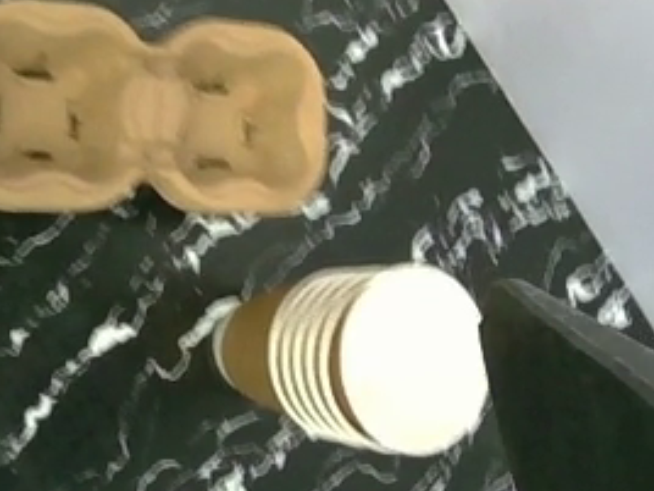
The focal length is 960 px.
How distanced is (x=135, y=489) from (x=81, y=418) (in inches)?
2.11

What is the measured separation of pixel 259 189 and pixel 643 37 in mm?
266

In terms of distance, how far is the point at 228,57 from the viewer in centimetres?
53.6

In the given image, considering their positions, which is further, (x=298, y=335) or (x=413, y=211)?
(x=413, y=211)

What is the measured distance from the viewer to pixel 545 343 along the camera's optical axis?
12.7cm

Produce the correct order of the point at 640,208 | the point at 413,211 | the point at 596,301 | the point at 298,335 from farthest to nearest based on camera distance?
1. the point at 596,301
2. the point at 640,208
3. the point at 413,211
4. the point at 298,335

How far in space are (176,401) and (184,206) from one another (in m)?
0.124

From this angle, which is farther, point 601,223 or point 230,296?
point 601,223

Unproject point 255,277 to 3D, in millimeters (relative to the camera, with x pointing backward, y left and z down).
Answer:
(-602, 46, 19)

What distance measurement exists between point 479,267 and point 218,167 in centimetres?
23.2

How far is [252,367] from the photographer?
530 millimetres

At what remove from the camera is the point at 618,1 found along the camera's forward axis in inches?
23.78

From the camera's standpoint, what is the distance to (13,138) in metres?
0.493

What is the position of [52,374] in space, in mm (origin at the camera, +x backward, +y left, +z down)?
(-528, 154, 73)

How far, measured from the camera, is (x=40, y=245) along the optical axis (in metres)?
0.527

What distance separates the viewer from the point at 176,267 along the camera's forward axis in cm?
57.2

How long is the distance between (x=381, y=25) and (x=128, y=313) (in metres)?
0.270

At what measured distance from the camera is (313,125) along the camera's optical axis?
0.552 metres

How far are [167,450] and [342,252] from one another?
172mm

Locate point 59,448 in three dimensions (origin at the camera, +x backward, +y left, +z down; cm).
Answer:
(-52.9, 14.9, 11.3)

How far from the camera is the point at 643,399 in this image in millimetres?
100

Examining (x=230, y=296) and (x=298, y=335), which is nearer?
(x=298, y=335)

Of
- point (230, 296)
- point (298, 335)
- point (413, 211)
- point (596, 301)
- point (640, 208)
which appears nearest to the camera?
point (298, 335)
